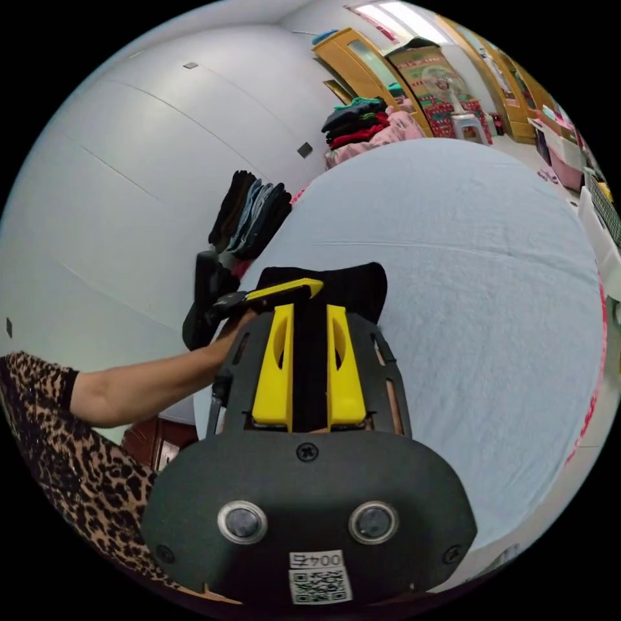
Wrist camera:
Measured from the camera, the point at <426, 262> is 0.206 metres away.
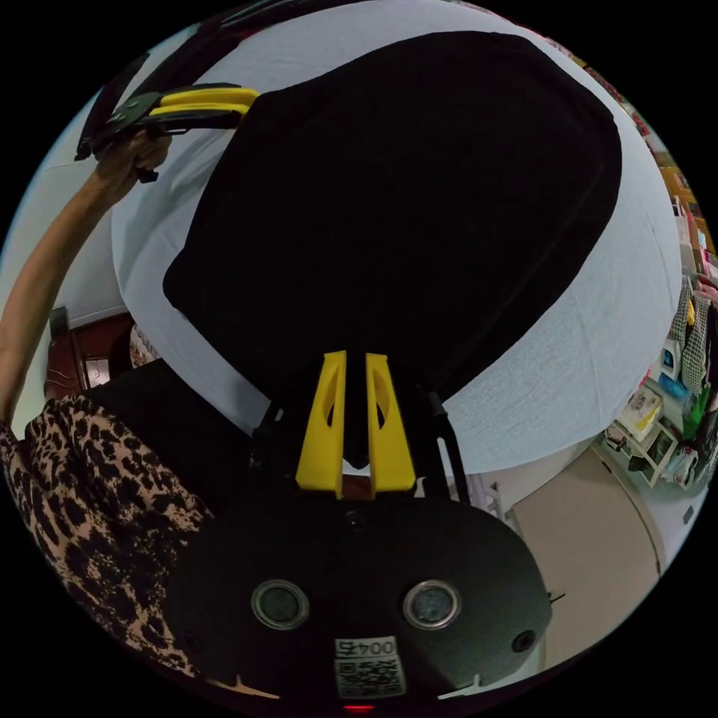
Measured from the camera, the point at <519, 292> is 0.158 metres away.
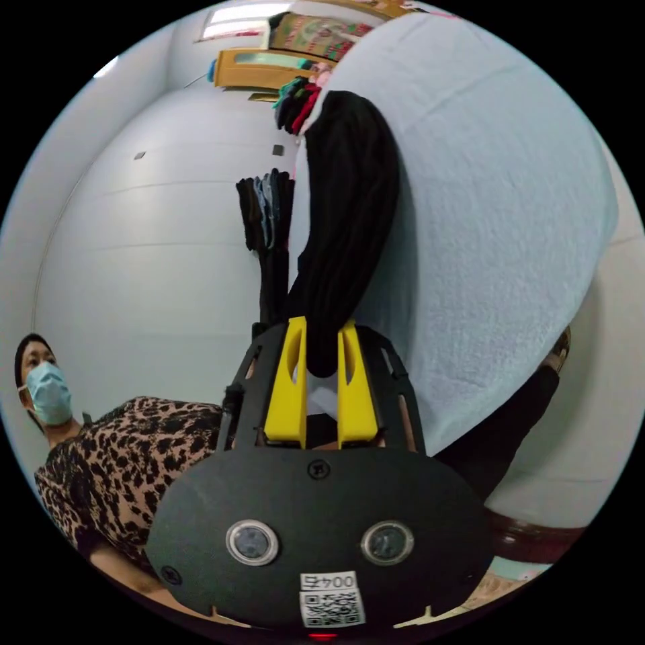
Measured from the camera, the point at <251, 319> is 0.935 metres away.
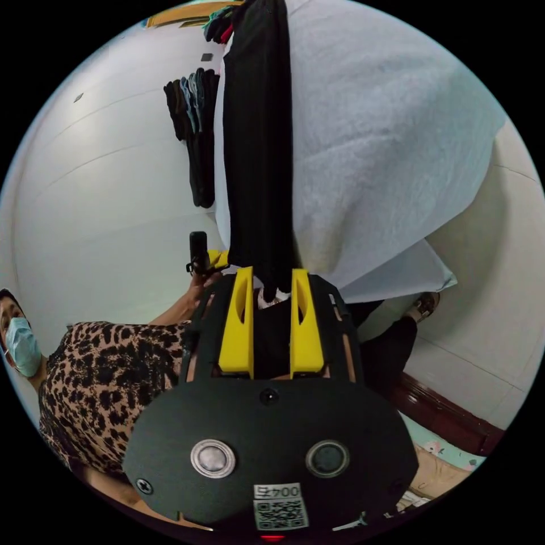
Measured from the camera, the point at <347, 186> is 0.101 metres away.
